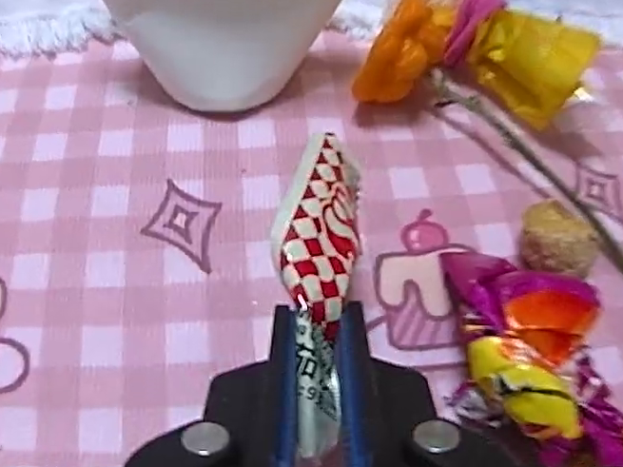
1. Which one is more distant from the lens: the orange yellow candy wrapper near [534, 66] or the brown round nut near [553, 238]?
the orange yellow candy wrapper
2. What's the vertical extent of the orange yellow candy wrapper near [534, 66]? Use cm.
4.0 centimeters
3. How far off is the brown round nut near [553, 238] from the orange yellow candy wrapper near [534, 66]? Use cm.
6.4 centimeters
